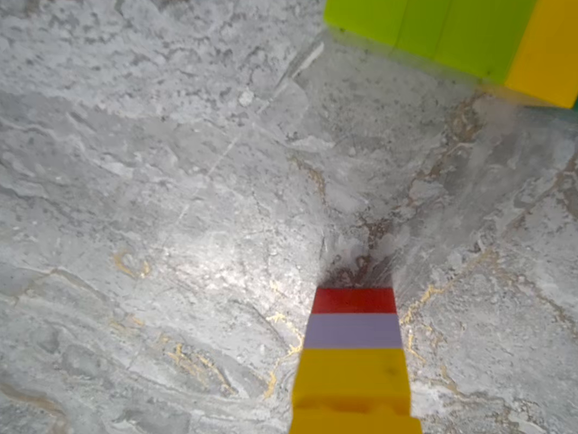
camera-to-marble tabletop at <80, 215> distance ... 0.156 m.
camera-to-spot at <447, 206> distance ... 0.128 m.
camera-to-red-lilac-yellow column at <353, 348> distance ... 0.108 m.
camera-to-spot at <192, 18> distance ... 0.129 m.
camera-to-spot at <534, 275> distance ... 0.128 m.
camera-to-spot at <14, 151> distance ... 0.153 m.
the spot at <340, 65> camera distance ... 0.124 m.
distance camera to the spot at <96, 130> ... 0.146 m.
